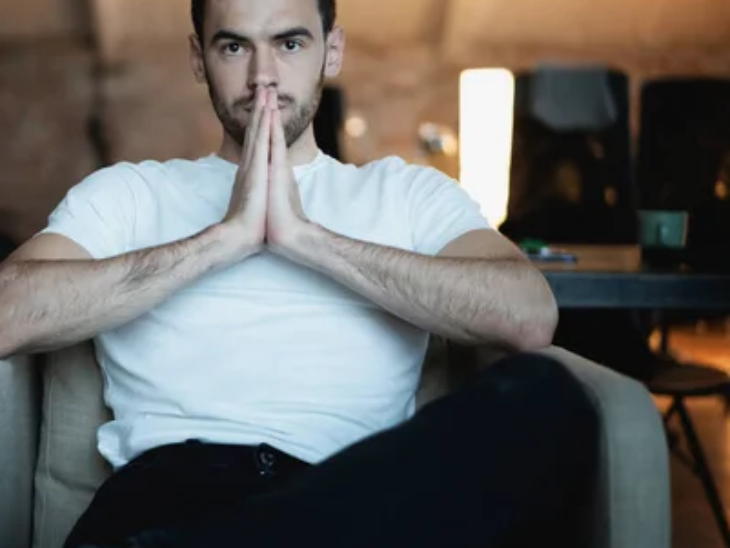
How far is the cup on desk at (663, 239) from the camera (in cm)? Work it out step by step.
Opposite edges: (663, 209), (663, 268)
True span ~ 11.0 cm
Span in the image = 268 - 209 = 59 px
Focal length ~ 1120 px
Depth = focal length * true span / span in the image = 1120 * 11.0 / 59 = 208.8 cm
